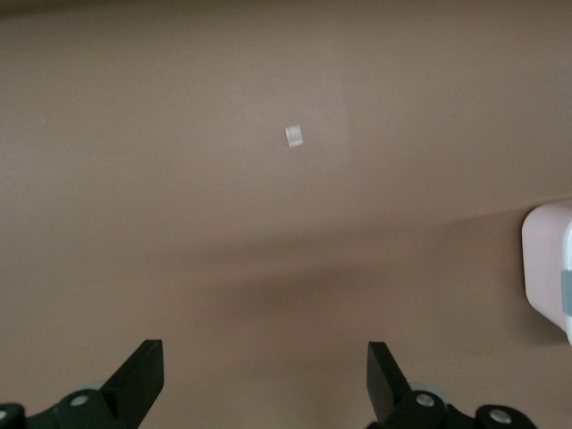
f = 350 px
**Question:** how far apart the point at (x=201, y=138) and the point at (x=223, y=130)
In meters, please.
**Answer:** 0.04

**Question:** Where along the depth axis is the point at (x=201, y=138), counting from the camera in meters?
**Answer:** 0.57

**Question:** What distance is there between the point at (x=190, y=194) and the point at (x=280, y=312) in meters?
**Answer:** 0.26

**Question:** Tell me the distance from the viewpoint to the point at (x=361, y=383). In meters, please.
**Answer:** 0.64

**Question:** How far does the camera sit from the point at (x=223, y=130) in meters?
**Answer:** 0.56

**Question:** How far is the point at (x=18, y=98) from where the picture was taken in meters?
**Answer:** 0.56

